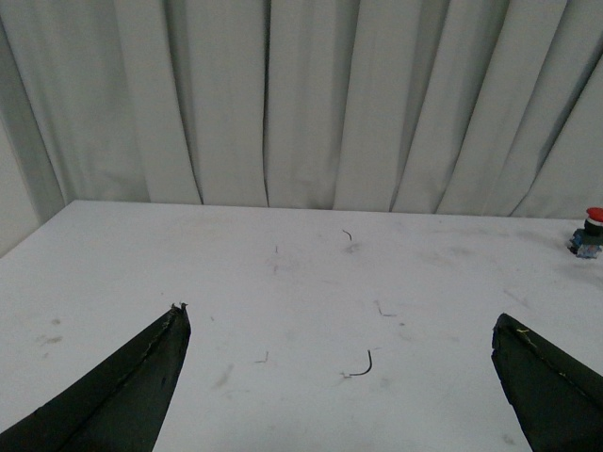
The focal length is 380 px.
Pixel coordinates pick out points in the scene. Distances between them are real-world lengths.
What distance separates pixel <257, 264> from pixel <389, 201>? 27.9 cm.
Compute the depth of pixel <5, 329> in camera coordinates. 42.9 cm.
nearer the camera? pixel <389, 201> or pixel <257, 264> Pixel <257, 264>.
Can you tell how far pixel <509, 231> is from the camera? 66.3 cm.
Estimate how far from the lens pixel <247, 147> is. 62.1 cm.
At what distance from the camera does pixel <50, 175> appear? 64.1 cm.
